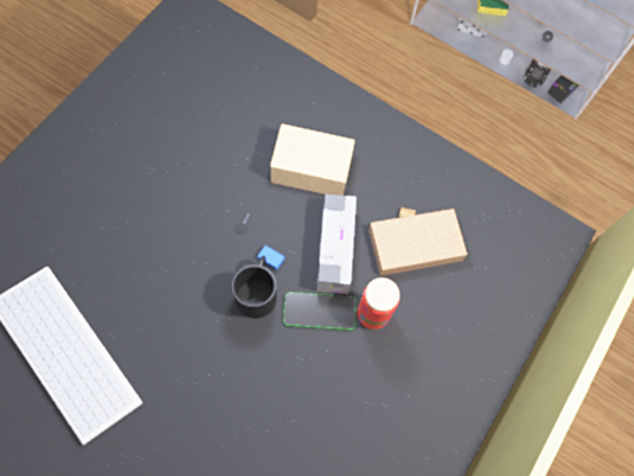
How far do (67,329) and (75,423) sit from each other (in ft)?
0.634

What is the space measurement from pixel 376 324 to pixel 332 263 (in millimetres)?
159

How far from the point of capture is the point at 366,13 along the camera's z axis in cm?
274.0

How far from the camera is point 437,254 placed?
4.812 ft

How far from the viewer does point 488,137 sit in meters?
2.549

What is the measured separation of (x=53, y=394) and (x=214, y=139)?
65.6cm

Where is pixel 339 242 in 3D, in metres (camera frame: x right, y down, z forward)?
(0.051, 0.011, 1.432)

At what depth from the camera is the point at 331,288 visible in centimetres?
143.9

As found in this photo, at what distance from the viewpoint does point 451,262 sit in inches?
59.06

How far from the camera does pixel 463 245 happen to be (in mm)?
1477

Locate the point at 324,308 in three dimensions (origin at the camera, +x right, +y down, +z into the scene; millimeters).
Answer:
(18, 153, 1443)

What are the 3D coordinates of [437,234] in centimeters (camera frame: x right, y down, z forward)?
(27.2, -0.8, 148.5)

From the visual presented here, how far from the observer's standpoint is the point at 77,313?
55.57 inches

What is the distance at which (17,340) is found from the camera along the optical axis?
1.386m

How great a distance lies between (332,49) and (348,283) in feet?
4.982

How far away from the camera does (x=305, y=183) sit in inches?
60.04
